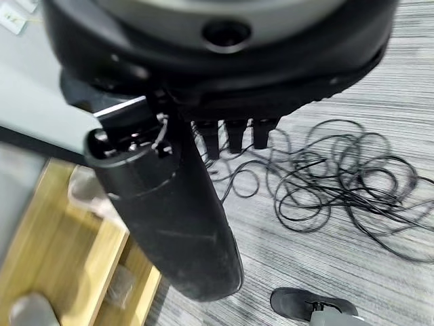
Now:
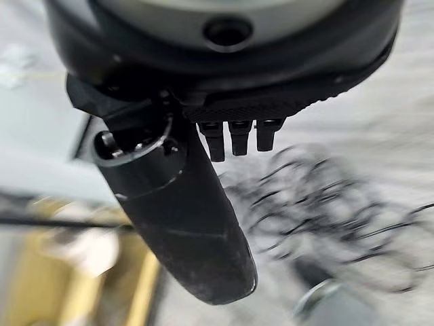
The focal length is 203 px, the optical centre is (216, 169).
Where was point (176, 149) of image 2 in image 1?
on the gripper
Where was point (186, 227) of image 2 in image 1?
on the gripper
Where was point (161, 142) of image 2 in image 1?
moved
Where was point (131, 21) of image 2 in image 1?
on the gripper
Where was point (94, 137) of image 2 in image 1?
on the gripper
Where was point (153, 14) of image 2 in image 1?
on the gripper
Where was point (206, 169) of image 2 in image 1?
on the gripper
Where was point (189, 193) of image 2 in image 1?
on the gripper
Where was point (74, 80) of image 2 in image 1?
on the gripper
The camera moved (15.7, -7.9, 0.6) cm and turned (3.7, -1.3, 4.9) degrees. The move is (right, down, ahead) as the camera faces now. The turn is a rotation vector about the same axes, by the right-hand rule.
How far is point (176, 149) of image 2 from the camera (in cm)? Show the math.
Match in image 1: it moves with the camera, so can't triangulate
Estimated depth ~ 5.9 cm
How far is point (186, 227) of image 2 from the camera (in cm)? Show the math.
Match in image 1: it moves with the camera, so can't triangulate
Estimated depth ~ 7.0 cm
